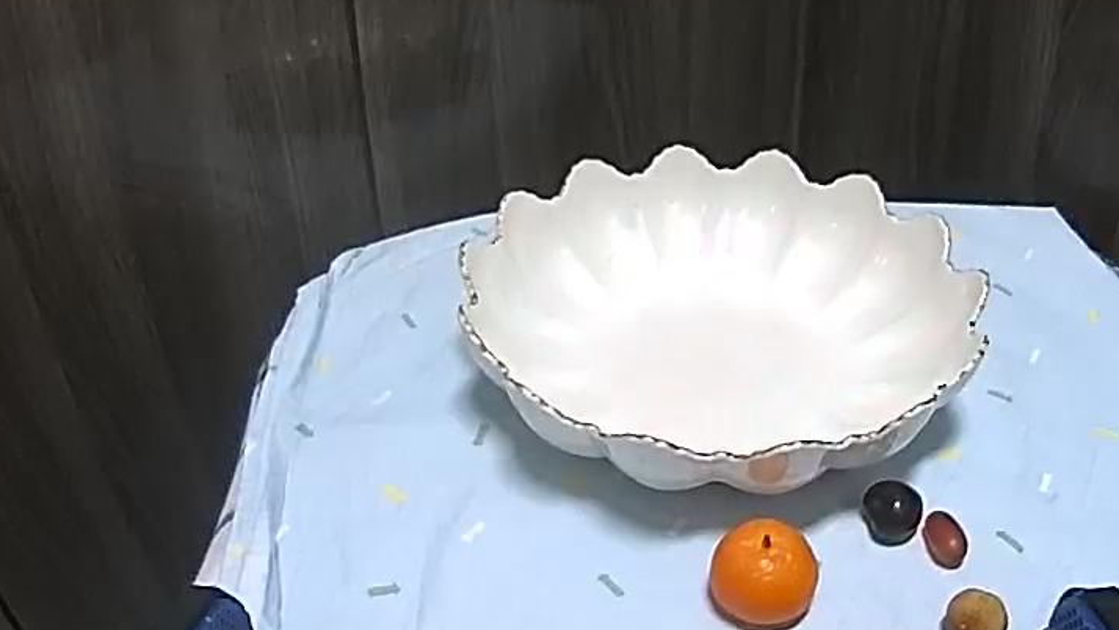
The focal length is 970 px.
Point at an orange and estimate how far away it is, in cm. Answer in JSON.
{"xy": [760, 582], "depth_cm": 38.1}
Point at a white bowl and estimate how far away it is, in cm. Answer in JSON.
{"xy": [753, 326], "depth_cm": 56.6}
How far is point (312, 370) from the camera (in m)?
0.521
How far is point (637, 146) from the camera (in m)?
0.816
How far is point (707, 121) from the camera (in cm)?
85.1
